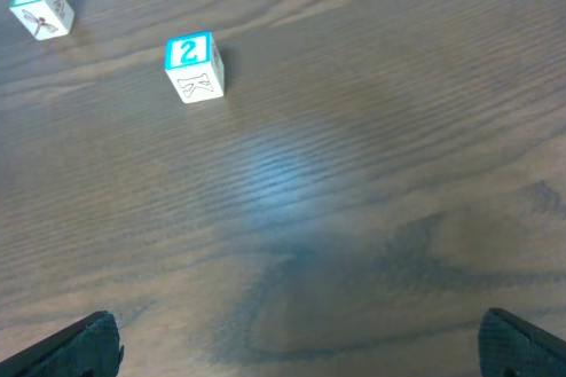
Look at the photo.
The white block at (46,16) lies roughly 13.2 in from the fingertips.
